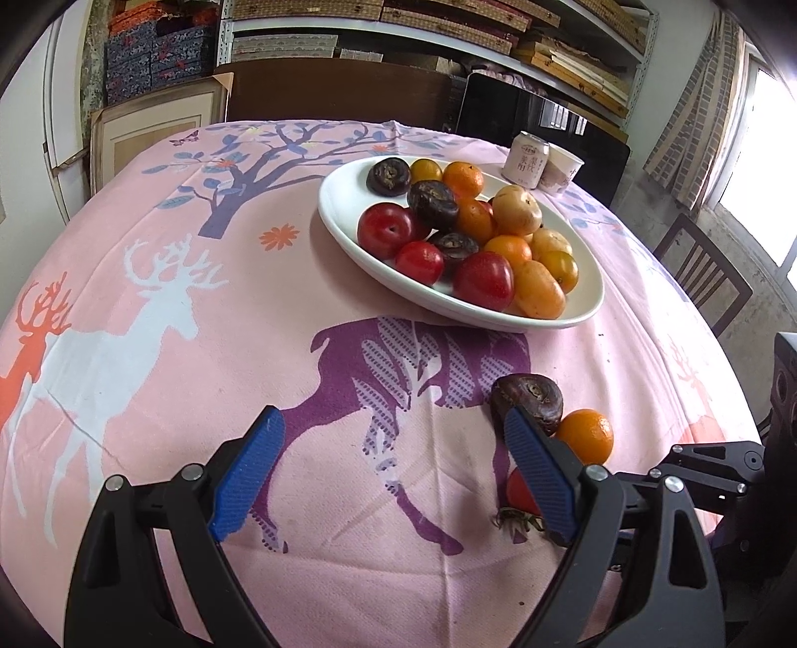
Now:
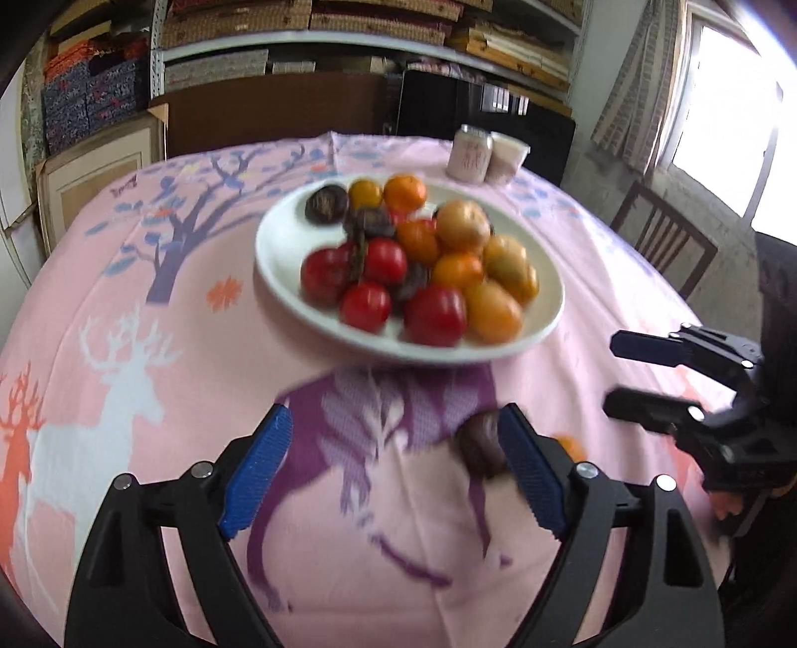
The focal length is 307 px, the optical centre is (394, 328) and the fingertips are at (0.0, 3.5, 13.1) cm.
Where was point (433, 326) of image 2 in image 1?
[481, 289]
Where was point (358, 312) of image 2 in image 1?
[411, 266]
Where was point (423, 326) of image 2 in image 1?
[472, 288]
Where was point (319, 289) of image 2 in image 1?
[375, 242]
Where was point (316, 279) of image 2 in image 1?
[373, 233]
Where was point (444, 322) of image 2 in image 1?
[492, 286]
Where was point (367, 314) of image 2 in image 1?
[420, 269]
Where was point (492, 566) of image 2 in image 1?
[506, 539]
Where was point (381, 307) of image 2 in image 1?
[434, 264]
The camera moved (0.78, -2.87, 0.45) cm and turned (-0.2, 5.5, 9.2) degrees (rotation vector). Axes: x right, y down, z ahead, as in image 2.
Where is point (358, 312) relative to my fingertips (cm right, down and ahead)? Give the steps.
Same point in image 1: (411, 266)
Lens distortion: small
Corrected for the turn = (411, 266) rotated by (0.2, -5.5, -9.2) degrees = (371, 265)
Shift in y = 265 - 312 = -47 px
Pixels from centre = 265 - 328 = -63 px
Depth = (focal length * move down - pixels from centre * move ahead) / shift = (307 * (-2.87) - (-63) * 0.45) / (-47) = (-881.09 - (-28.35)) / (-47) = -852.74 / (-47) = 18.1 cm
Right of the camera = (x - centre x) * depth / focal length = (358 - 394) * 18.1 / 307 = -2.1 cm
Down from the camera = (y - centre y) * depth / focal length = (312 - 328) * 18.1 / 307 = -0.9 cm
Offset = (right, down, depth) - fingertips = (-2.1, -0.9, 18.1) - (0.0, 3.5, 13.1) = (-2.1, -4.4, 5.0) cm
Is that point where the fingertips would close? no
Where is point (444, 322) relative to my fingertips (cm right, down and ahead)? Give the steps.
Same point in image 1: (492, 286)
Lens distortion: small
Corrected for the turn = (492, 286) rotated by (0.2, -5.5, -9.2) degrees = (453, 273)
Shift in y = 273 - 322 = -49 px
Pixels from centre = 273 - 328 = -55 px
Depth = (focal length * move down - pixels from centre * move ahead) / shift = (307 * (-2.87) - (-55) * 0.45) / (-49) = (-881.09 - (-24.75)) / (-49) = -856.34 / (-49) = 17.5 cm
Right of the camera = (x - centre x) * depth / focal length = (444 - 394) * 17.5 / 307 = 2.9 cm
Down from the camera = (y - centre y) * depth / focal length = (322 - 328) * 17.5 / 307 = -0.3 cm
Offset = (right, down, depth) - fingertips = (2.9, -0.3, 17.5) - (0.0, 3.5, 13.1) = (2.9, -3.8, 4.4) cm
Is that point where the fingertips would close? no
